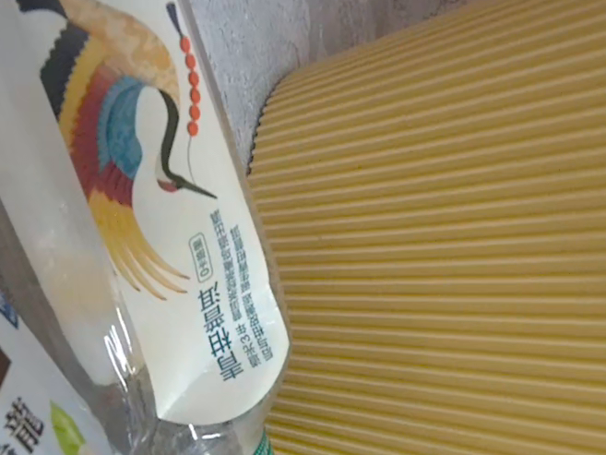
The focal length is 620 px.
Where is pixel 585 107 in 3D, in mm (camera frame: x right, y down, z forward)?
(76, -28, 188)

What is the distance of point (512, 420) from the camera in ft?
0.58

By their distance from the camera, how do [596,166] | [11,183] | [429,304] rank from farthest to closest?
1. [429,304]
2. [596,166]
3. [11,183]

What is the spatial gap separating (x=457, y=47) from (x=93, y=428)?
0.16 m

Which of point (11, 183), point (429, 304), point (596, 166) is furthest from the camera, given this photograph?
point (429, 304)

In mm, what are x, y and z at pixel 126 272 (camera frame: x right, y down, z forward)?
(-43, 11, 145)

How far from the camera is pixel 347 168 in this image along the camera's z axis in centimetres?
23.5

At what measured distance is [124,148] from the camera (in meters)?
0.14

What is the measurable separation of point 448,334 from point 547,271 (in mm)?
32

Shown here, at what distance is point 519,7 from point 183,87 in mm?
124

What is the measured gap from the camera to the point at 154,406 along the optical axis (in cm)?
16.0

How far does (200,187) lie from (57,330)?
0.162 ft

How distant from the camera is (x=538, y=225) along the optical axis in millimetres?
185

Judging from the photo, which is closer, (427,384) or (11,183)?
(11,183)

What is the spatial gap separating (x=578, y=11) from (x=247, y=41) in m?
0.13

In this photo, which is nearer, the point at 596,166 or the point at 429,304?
the point at 596,166

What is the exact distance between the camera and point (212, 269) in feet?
0.53

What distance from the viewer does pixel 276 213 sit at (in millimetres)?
251

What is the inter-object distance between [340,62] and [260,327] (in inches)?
5.16

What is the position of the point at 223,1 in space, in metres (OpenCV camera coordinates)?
(-0.034, -0.081, 0.262)

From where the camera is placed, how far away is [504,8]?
22.6 centimetres

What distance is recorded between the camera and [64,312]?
0.485ft
